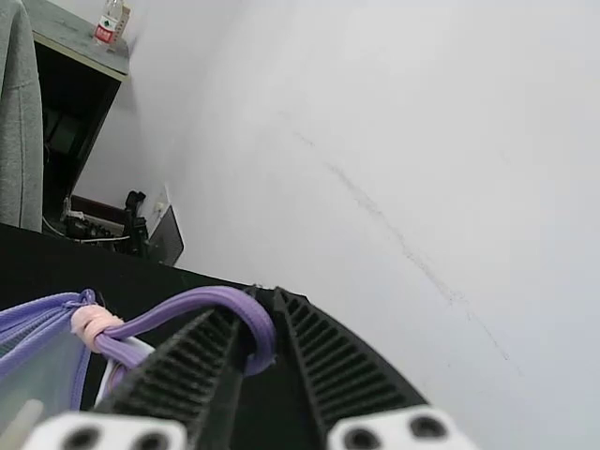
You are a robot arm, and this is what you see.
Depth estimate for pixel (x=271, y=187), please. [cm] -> 110.8
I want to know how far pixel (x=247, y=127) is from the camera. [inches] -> 51.7
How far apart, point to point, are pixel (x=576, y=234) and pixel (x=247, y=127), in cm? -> 97.8
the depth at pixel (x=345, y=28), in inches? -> 41.2
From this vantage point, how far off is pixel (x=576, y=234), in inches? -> 20.6
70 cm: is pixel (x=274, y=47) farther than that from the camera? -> yes
